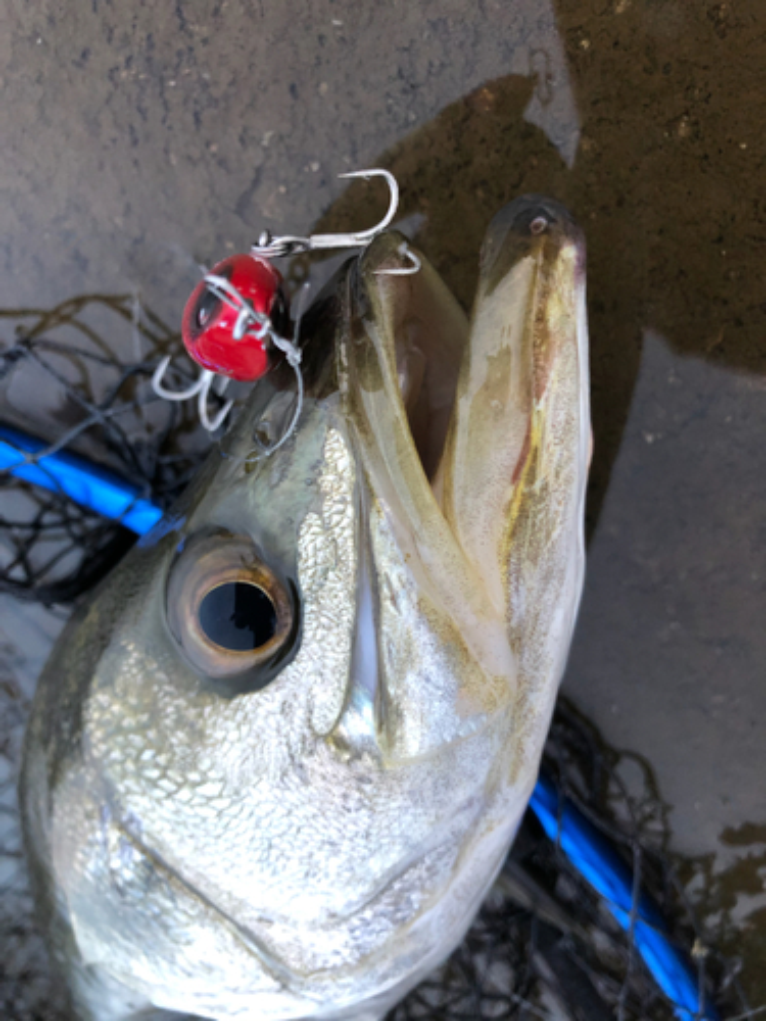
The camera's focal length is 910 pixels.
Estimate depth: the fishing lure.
11.1 cm
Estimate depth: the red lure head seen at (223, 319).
11.1 cm
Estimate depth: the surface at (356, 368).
11.3 cm
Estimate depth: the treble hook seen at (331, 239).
12.4 cm
